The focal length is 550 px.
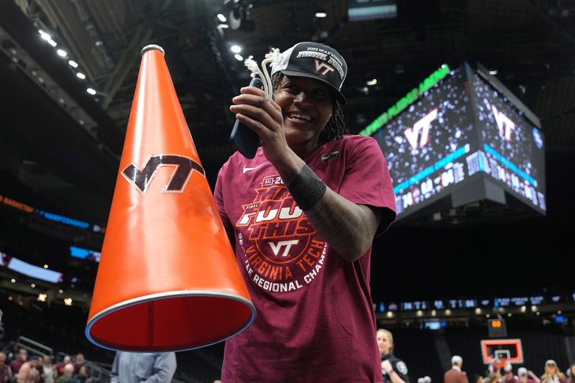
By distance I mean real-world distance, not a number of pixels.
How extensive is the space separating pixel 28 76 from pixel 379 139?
6.30 metres

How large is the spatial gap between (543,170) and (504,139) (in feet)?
4.46

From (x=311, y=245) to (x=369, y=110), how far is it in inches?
462

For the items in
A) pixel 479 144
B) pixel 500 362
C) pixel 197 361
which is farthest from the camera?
pixel 197 361

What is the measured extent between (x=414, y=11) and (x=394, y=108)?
1.77 metres

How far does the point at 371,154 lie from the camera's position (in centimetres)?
119

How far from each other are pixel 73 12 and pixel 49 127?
3.86 meters

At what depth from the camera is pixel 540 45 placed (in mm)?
10156

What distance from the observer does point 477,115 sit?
7.26 metres

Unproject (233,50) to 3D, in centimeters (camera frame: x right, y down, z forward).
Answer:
(-97, -253, 989)

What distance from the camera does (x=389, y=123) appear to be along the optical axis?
9094 millimetres

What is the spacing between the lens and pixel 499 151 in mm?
7238

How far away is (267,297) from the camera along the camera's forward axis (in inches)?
44.5

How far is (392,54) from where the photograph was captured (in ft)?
35.8

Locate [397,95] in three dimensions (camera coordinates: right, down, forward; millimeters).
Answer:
(2338, -2026, 11672)

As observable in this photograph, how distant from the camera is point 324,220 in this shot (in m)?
0.96

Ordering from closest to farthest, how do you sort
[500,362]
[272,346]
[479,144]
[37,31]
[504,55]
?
[272,346] < [479,144] < [37,31] < [504,55] < [500,362]

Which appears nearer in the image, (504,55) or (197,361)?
(504,55)

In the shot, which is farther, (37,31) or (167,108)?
(37,31)

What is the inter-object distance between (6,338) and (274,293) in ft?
58.2

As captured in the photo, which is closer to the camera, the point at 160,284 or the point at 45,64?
the point at 160,284

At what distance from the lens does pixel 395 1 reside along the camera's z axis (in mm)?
8648

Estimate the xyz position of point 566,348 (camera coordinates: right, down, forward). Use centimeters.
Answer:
(1024, 574, 2019)
